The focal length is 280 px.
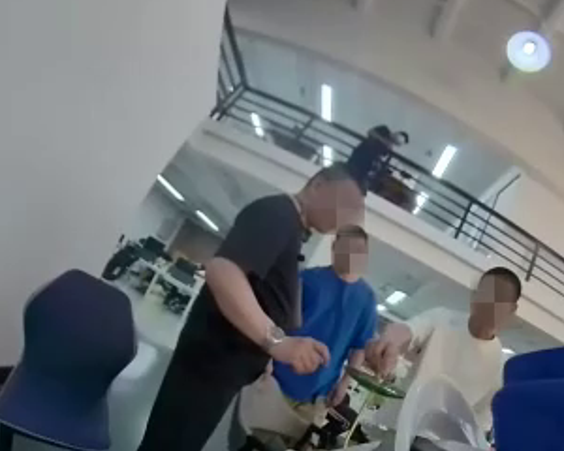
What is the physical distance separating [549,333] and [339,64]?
5410 millimetres

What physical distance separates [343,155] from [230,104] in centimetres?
191.4

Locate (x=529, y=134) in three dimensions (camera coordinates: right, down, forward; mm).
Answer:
(3902, -1853, 3661)

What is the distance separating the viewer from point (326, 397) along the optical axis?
4.119 ft

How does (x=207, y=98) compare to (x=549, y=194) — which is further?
(x=549, y=194)

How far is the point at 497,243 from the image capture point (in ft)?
10.804

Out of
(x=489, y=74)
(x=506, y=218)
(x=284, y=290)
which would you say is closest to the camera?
(x=284, y=290)

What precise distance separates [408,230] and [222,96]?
341.2 cm

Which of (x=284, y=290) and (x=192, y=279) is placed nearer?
(x=284, y=290)

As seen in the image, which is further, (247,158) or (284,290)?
(247,158)

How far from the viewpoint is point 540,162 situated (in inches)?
137.92

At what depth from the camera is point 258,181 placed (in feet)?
13.397

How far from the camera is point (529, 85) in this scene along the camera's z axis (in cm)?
370.0

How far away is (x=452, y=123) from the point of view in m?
4.133

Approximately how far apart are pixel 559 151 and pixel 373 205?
145.59 inches

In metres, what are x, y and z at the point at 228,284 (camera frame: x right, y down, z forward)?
(-0.140, 0.146, 0.755)

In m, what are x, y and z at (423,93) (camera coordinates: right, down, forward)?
(2.091, -2.278, 4.224)

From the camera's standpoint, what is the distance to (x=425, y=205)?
3.870m

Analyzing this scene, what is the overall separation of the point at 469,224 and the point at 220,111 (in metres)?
4.029

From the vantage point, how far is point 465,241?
3471 mm

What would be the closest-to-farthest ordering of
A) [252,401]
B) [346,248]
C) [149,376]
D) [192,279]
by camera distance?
1. [252,401]
2. [346,248]
3. [149,376]
4. [192,279]

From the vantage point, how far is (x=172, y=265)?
6.894 metres

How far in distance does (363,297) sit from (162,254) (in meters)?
6.439
